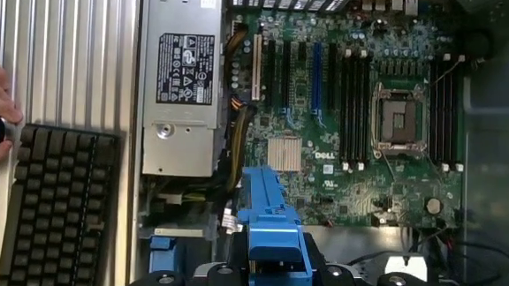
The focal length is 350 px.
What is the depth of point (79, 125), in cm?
47.8
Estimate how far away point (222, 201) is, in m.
0.405
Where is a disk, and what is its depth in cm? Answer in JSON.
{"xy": [271, 224], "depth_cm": 11.8}
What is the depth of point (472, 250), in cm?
45.2
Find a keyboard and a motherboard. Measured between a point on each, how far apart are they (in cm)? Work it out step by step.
Keyboard: at (55, 221), depth ≈ 43.8 cm
Motherboard: at (351, 123), depth ≈ 47.0 cm
Difference across the image ≈ 40.4 cm
Depth difference = 47.0 - 43.8 = 3.2 cm
Distance = √(difference across the image² + depth difference²) = √(40.4² + 3.2²) = 40.5 cm
